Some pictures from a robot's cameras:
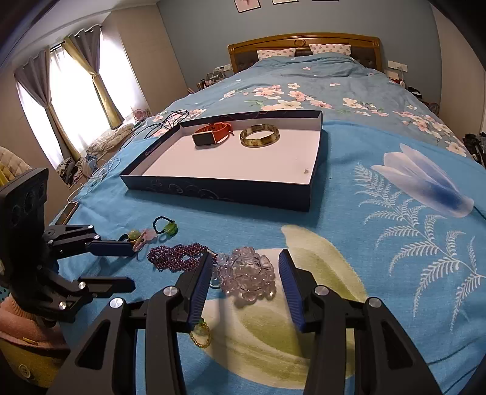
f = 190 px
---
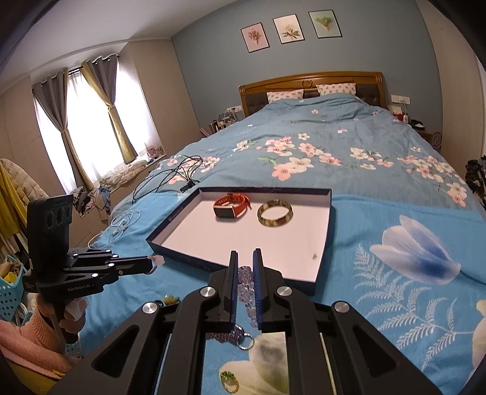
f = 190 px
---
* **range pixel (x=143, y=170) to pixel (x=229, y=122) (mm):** 1342
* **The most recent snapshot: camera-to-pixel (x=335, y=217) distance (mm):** 277
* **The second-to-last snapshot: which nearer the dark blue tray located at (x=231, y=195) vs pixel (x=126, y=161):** dark blue tray located at (x=231, y=195)
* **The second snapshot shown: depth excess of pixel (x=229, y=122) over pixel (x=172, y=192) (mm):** 1607
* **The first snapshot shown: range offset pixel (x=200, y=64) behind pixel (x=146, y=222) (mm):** 1822
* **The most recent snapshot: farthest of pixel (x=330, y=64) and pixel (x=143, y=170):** pixel (x=143, y=170)
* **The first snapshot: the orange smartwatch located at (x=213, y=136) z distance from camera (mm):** 285
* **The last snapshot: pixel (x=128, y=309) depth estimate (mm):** 223
